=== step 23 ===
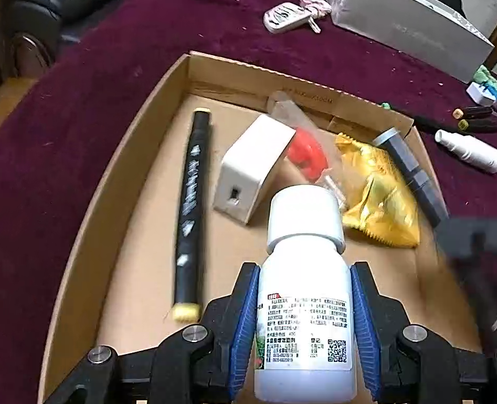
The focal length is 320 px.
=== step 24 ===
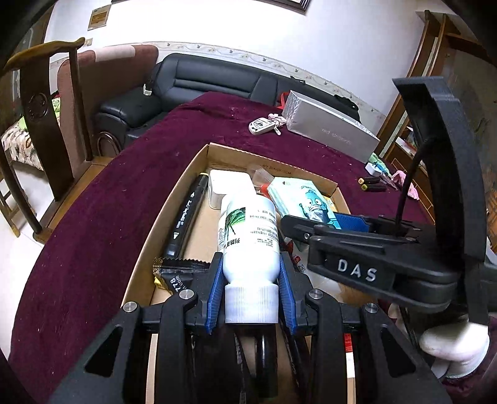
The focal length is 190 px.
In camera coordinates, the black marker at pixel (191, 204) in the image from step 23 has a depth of one hundred seventy-two millimetres.
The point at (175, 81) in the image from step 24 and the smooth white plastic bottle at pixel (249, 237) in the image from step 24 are one thousand five hundred forty millimetres apart.
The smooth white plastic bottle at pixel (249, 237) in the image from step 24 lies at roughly one hundred six millimetres from the camera.
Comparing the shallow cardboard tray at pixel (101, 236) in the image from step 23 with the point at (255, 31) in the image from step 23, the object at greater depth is the point at (255, 31) in the image from step 23.
